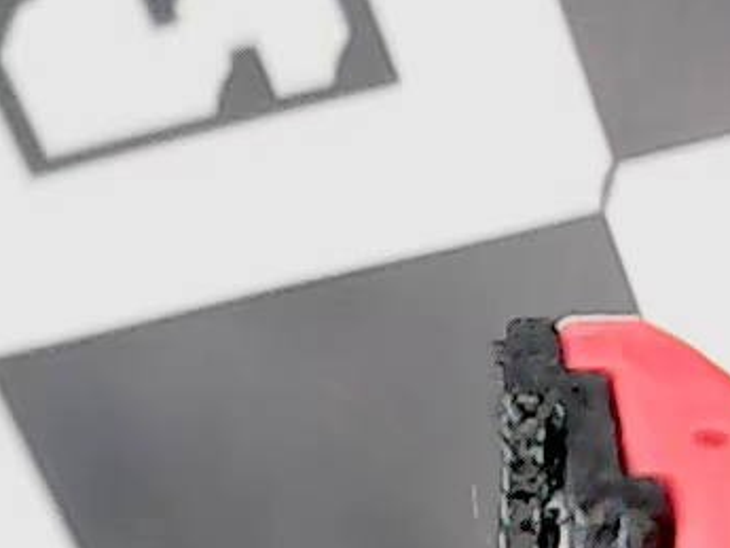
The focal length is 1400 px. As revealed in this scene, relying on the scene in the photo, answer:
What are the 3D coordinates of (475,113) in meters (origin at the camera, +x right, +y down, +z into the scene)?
(0.019, -0.027, 0.235)

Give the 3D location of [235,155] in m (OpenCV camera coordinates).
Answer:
(-0.022, -0.021, 0.245)

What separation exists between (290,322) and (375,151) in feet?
0.122

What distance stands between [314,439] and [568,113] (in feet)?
0.264

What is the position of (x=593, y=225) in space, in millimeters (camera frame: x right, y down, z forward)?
(40, -9, 240)

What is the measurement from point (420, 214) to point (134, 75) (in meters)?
0.055

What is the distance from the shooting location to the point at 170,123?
24.5 centimetres

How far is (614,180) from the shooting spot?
237 millimetres

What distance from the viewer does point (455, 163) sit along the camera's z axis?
240mm

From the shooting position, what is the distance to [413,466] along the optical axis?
0.871ft

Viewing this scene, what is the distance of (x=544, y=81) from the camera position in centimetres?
23.2

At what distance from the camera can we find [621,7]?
22.5cm

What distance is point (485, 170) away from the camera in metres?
0.239

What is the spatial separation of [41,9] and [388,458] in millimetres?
103

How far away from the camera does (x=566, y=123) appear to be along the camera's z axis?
0.767ft

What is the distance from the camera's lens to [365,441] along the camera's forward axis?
265 millimetres

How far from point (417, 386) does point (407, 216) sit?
0.034 m
